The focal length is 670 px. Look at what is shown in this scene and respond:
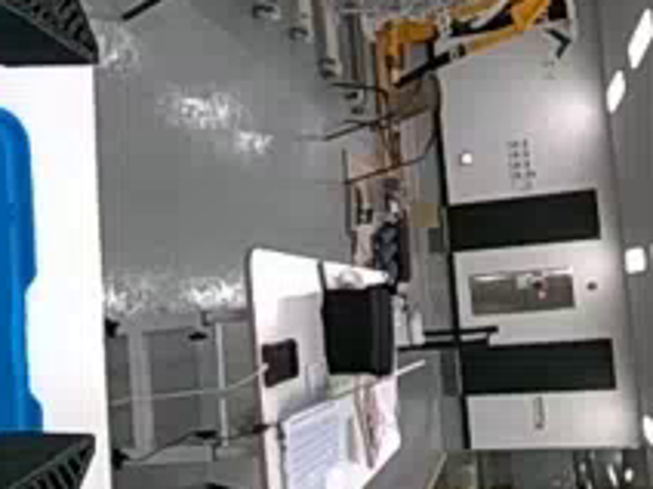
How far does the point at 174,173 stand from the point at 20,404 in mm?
2113

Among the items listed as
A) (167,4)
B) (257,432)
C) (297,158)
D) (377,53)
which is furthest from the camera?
(377,53)

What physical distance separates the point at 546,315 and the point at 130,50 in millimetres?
6565

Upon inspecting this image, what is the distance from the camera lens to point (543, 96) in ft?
25.28

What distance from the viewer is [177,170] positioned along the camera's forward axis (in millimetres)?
2518

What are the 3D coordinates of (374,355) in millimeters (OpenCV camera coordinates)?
(109, 253, 1517)

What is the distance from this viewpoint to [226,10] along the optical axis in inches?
121.98

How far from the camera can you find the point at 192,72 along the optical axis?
2.70 metres

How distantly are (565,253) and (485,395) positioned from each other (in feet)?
6.48

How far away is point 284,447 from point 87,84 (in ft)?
2.58

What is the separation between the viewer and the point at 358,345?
60.32 inches

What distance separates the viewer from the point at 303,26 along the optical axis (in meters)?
3.87

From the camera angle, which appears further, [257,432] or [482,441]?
[482,441]

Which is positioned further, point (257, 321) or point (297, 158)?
point (297, 158)

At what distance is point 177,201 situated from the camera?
2497 mm

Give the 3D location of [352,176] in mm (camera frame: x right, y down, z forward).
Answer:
(189, -485, 4782)

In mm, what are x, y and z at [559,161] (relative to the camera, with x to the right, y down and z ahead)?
(2704, -968, 7695)

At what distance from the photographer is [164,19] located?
2551mm

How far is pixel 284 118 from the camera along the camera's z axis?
366.1 cm

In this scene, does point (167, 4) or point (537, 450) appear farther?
point (537, 450)

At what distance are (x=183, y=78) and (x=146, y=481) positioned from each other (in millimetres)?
1508

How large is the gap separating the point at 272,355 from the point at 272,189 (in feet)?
7.24

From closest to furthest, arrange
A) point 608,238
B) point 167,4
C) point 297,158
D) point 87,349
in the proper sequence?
point 87,349 < point 167,4 < point 297,158 < point 608,238
